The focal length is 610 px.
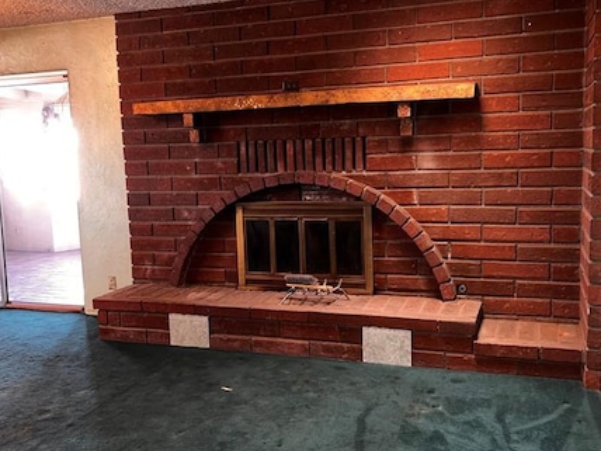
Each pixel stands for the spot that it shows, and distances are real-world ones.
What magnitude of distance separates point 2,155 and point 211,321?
2.46 metres

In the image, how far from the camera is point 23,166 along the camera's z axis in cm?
509

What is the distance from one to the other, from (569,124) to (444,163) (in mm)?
694

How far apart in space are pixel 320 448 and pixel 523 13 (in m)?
2.51

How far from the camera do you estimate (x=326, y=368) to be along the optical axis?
3.42 meters

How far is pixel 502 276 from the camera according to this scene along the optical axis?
356 cm

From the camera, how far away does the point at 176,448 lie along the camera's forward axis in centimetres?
256

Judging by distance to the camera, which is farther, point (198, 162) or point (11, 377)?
point (198, 162)

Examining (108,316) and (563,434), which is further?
(108,316)

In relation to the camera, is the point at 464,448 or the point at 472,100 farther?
the point at 472,100

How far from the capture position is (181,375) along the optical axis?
3.39m

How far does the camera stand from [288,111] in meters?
3.86

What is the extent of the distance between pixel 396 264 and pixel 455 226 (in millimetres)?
442

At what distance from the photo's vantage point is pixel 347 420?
109 inches

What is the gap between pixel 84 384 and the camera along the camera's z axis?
3293mm

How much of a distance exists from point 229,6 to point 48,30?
1502 mm

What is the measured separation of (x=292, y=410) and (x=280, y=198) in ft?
5.02

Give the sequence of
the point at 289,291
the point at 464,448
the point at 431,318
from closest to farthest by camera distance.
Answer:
the point at 464,448 < the point at 431,318 < the point at 289,291

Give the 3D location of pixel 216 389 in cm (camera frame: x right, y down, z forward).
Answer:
(-44, 86, 317)

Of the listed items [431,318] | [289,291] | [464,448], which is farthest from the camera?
[289,291]

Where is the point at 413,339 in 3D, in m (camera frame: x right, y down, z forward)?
(0.62, 0.63, 3.37)

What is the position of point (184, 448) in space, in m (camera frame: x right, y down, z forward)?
(-0.49, 0.94, 2.56)

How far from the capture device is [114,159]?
4.41 m
